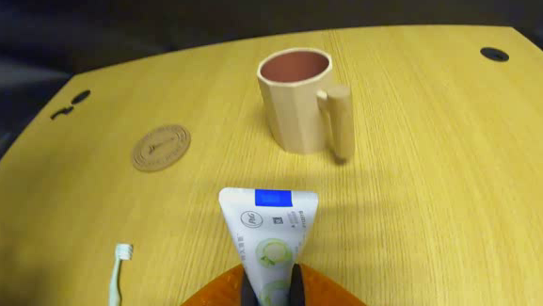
Q1. I'd like the distance from the camera to pixel [248, 234].
A: 195mm
B: 137mm
A1. B

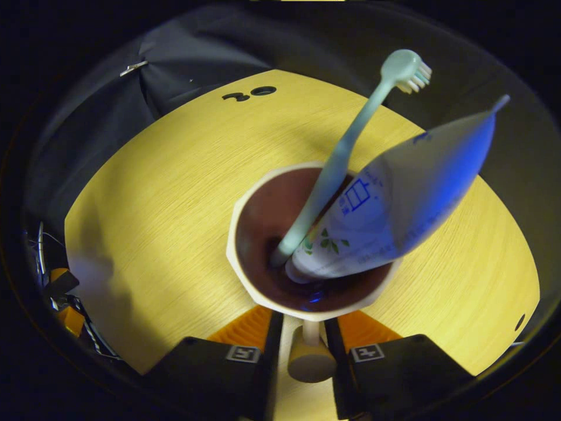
Q2. I'd like the distance from the camera to pixel [287, 158].
A: 226mm
B: 551mm
C: 145mm
D: 353mm
A2. A

